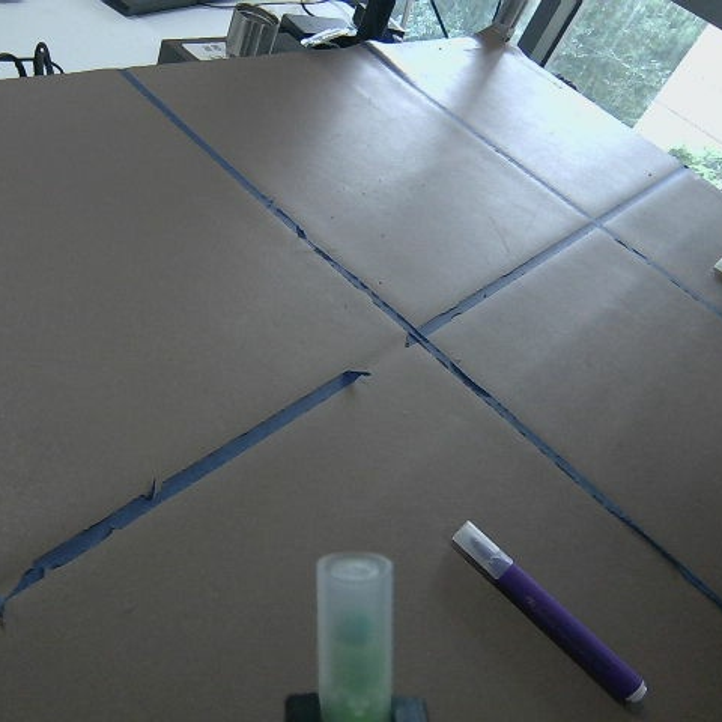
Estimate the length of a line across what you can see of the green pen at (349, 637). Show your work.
Physical span ≈ 1.8 cm
Edges: (316, 637), (393, 637)
Span in the image = 393 - 316 = 77 px
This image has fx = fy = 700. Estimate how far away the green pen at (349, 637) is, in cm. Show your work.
Distance from the camera = focal length * physical span / span in the image = 700 * 1.8 / 77 = 16.4 cm
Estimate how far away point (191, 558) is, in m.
0.362
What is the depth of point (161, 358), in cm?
44.8
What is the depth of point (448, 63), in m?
1.037
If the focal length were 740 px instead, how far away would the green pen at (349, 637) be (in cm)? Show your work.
Distance from the camera = focal length * physical span / span in the image = 740 * 1.8 / 77 = 17.3 cm
